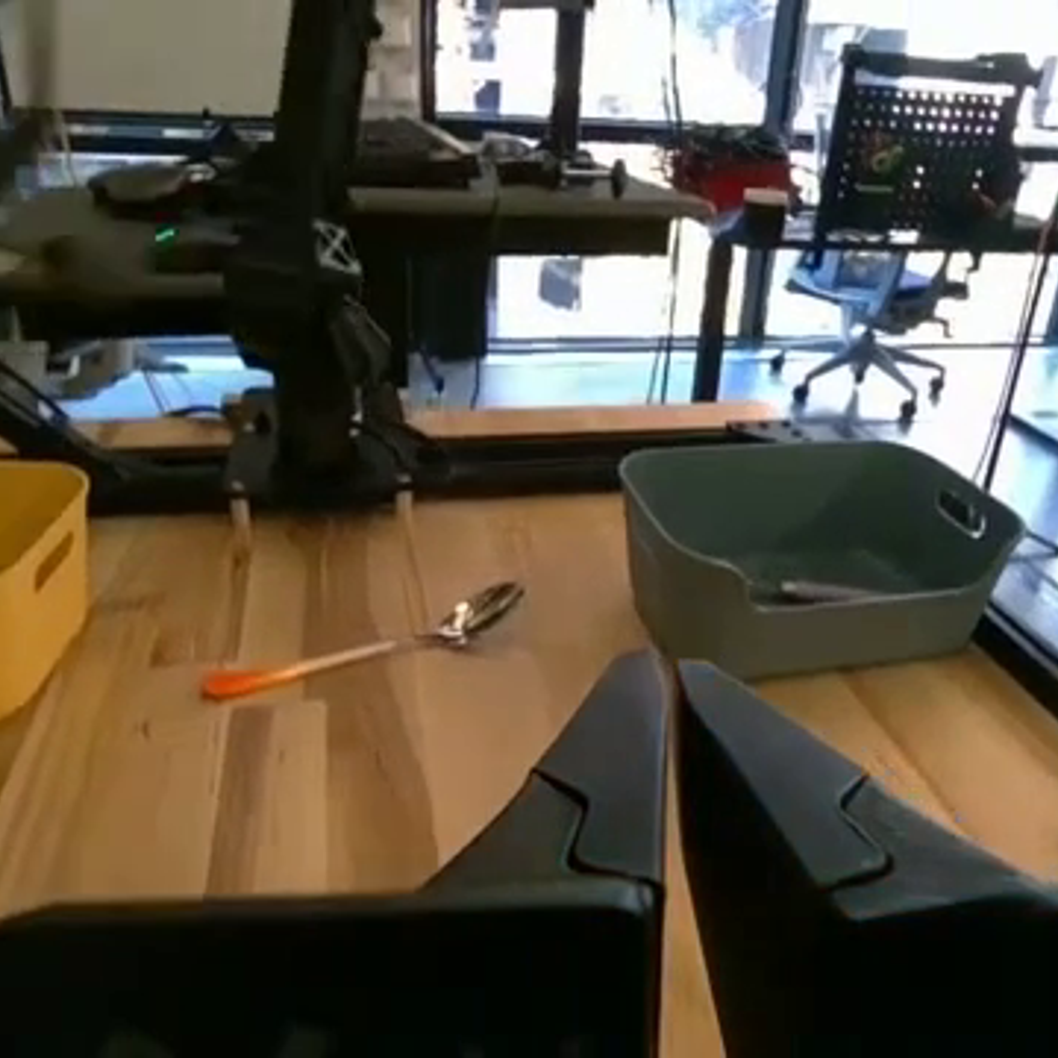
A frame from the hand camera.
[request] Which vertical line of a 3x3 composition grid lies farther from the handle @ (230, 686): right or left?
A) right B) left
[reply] A) right
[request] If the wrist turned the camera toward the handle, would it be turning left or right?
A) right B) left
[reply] B) left
